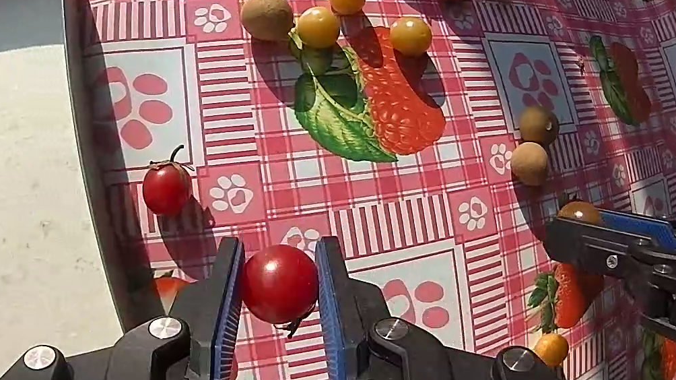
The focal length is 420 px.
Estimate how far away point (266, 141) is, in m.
0.20
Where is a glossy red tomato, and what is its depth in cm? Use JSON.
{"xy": [165, 185], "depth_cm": 17.0}
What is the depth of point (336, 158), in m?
0.20
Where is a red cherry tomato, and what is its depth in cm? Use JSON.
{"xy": [277, 276], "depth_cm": 10.2}
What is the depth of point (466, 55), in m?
0.24
